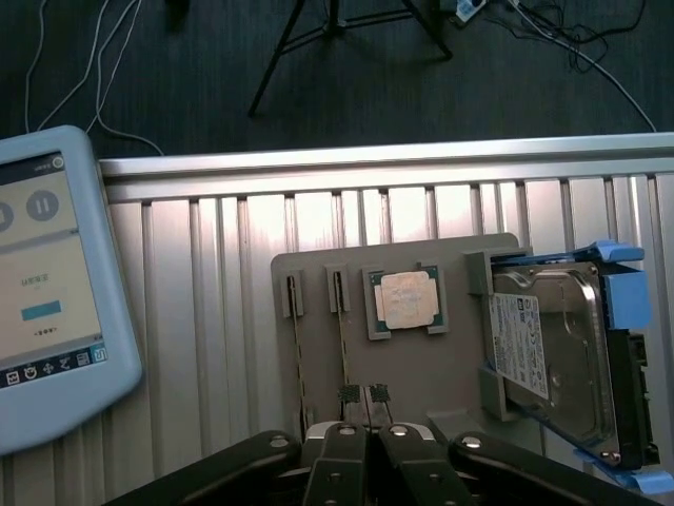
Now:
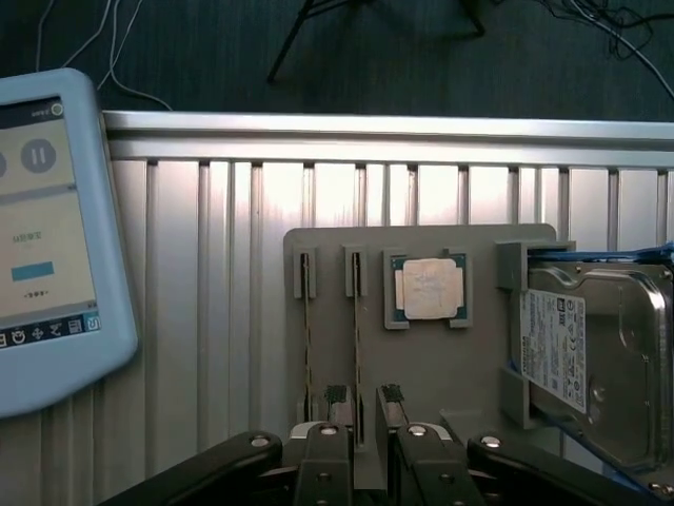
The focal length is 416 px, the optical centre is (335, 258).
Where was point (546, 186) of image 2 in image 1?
[505, 199]
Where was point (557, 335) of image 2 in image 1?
[520, 332]
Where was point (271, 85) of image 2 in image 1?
[252, 119]
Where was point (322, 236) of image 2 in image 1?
[306, 259]
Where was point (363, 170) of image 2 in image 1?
[339, 196]
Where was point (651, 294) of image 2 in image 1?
[584, 288]
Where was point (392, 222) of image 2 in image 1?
[368, 242]
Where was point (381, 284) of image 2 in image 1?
[362, 298]
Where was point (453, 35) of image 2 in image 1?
[422, 60]
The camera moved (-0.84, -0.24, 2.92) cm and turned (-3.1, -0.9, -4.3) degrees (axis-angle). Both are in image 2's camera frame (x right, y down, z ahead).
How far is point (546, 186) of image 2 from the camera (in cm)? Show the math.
In image 1: (505, 199)
Lens distortion: small
With the camera's turn undone = (505, 199) rotated by (3.1, 0.9, 4.3) degrees = (519, 189)
Parallax in x = 519 - 546 = -27 px
Pixels from centre = 519 - 335 = 184 px
Depth = (focal length * move right - pixels from centre * move ahead) / parallax = (416 * (-0.84) - 184 * 2.92) / (-27) = (-349.44 - 537.28) / (-27) = -886.72 / (-27) = 32.8 cm
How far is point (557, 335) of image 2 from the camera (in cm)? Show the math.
In image 1: (520, 332)
Lens distortion: small
With the camera's turn undone = (520, 332) rotated by (3.1, 0.9, 4.3) degrees = (521, 323)
Parallax in x = 521 - 557 = -36 px
Pixels from centre = 521 - 335 = 186 px
Depth = (focal length * move right - pixels from centre * move ahead) / parallax = (416 * (-0.84) - 186 * 2.92) / (-36) = (-349.44 - 543.12) / (-36) = -892.56 / (-36) = 24.8 cm
